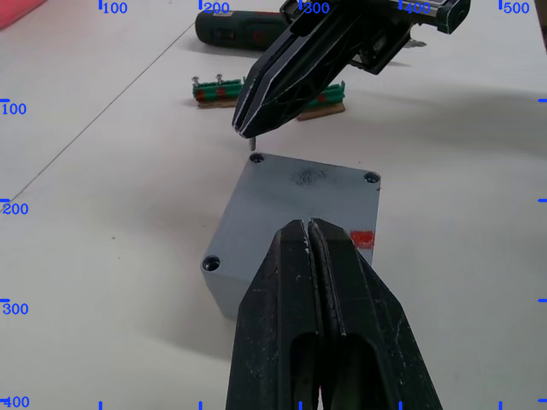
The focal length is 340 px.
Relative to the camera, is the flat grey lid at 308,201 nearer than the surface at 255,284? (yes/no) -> No.
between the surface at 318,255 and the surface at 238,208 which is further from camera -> The surface at 238,208.
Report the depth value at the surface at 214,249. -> 6.0in.
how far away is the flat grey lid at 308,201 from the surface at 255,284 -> 3.8in.
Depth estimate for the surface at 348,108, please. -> 12.0in.
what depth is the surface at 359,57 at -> 6.5in.
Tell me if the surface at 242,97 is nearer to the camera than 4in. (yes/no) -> No.
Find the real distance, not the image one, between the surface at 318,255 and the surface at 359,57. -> 5.0in.
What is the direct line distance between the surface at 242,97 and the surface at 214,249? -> 3.0in.
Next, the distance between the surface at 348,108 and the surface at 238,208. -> 7.3in.
